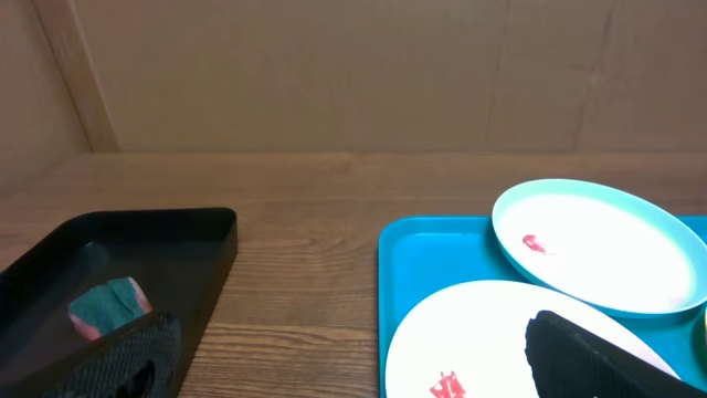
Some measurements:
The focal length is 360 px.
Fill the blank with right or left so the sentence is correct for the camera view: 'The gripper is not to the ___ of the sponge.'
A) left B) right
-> A
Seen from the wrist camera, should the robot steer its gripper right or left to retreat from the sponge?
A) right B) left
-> A
